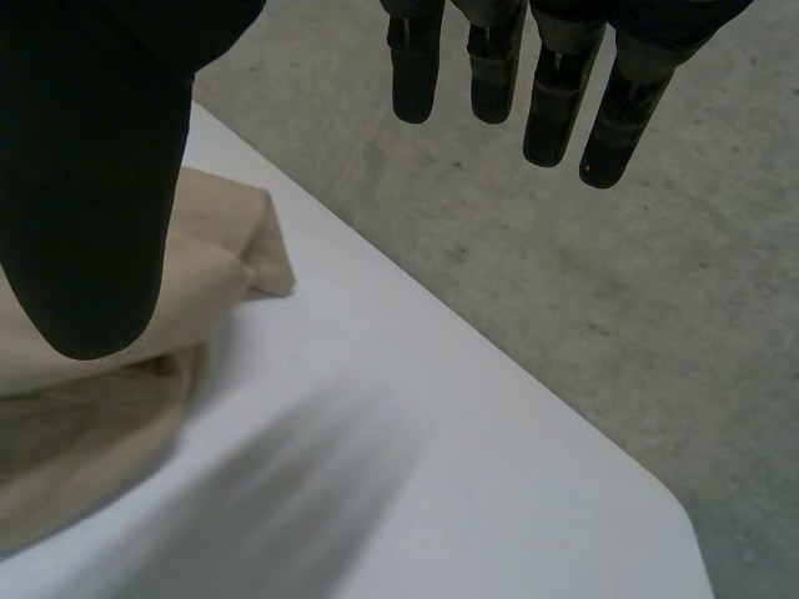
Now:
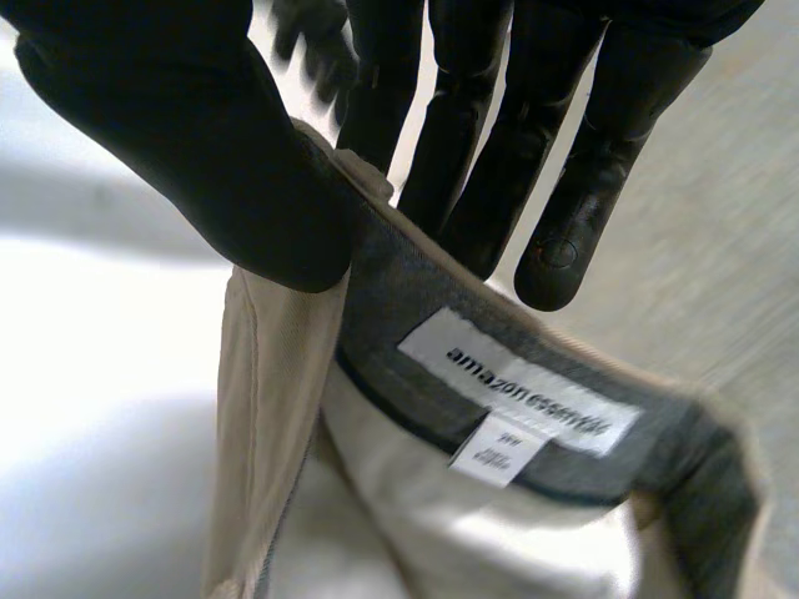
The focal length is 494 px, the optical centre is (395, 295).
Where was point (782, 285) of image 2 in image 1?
[382, 62]
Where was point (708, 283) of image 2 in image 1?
[336, 72]
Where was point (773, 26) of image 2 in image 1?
out of view
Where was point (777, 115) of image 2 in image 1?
out of view
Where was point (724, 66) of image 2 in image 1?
out of view
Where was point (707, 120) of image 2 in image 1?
out of view
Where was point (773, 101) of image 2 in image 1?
out of view
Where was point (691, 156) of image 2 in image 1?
out of view
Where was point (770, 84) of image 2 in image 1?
out of view
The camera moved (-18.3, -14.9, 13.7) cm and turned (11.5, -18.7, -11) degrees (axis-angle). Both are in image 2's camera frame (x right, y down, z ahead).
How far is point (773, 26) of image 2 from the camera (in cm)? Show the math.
In image 1: out of view, so can't triangulate
Depth: about 57.2 cm
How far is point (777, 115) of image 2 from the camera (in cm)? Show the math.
In image 1: out of view, so can't triangulate
Depth: about 56.4 cm
